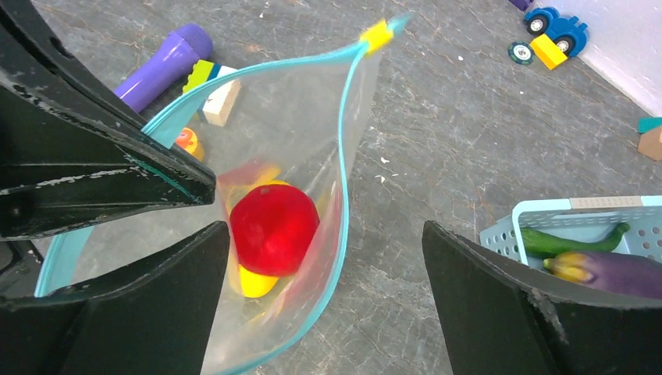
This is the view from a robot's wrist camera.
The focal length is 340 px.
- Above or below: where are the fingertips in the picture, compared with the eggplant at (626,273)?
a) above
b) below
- a) above
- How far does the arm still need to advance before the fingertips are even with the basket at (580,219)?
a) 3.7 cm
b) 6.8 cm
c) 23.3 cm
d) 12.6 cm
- d) 12.6 cm
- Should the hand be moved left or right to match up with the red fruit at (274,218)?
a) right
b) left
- b) left
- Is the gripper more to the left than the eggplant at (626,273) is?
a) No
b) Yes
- b) Yes
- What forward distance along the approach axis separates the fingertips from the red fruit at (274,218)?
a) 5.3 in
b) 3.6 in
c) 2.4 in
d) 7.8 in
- c) 2.4 in
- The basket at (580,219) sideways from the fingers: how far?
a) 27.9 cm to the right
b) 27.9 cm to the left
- a) 27.9 cm to the right
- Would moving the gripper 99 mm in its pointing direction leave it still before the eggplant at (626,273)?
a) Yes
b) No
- b) No
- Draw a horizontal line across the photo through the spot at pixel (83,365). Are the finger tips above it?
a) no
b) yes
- b) yes
